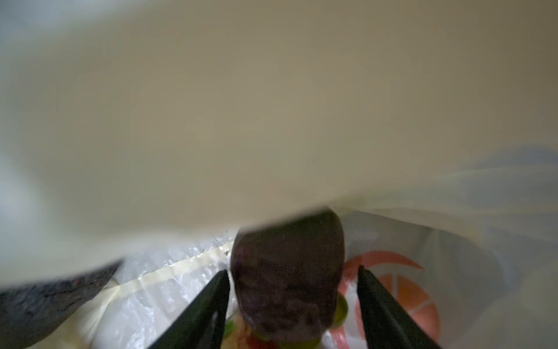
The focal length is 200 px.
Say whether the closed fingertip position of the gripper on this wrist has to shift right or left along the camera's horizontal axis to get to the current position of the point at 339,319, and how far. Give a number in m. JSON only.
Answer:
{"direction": "right", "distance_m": 0.029}

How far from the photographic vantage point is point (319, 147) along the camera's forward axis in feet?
0.432

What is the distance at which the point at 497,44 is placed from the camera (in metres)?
0.121

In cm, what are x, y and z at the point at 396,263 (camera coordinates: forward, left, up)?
(11.6, -6.2, -5.3)

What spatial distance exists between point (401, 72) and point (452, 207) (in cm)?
8.5

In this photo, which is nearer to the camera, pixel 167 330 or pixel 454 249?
pixel 167 330

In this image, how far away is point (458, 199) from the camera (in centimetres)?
11.5

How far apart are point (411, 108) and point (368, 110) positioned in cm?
2.6

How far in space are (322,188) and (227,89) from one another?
0.321 feet

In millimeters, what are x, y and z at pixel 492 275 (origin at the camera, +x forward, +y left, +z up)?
(108, -111, -56)

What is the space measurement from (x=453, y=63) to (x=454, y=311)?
0.138 metres

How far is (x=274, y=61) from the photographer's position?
14.3cm

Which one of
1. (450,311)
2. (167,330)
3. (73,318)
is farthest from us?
(73,318)

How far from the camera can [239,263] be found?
0.086 metres

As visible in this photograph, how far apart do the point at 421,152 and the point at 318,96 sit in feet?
0.240

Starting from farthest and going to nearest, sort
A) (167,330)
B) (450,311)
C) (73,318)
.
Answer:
(73,318), (450,311), (167,330)

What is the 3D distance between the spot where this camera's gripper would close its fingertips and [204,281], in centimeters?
7.2

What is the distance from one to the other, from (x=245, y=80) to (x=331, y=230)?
11.6cm

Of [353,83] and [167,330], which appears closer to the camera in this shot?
[167,330]

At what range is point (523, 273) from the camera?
0.349 feet

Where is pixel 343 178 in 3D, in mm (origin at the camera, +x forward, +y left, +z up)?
(126, -34, -6)

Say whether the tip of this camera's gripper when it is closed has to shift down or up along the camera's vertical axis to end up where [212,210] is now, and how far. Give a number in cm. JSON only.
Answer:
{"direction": "up", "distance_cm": 2.3}

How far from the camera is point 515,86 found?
0.384 feet

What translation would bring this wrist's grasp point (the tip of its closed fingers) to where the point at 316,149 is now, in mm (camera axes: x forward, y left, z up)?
(38, -18, 63)

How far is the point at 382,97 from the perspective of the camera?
0.423ft

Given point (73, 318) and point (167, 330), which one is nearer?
point (167, 330)

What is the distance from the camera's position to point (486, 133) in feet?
0.384
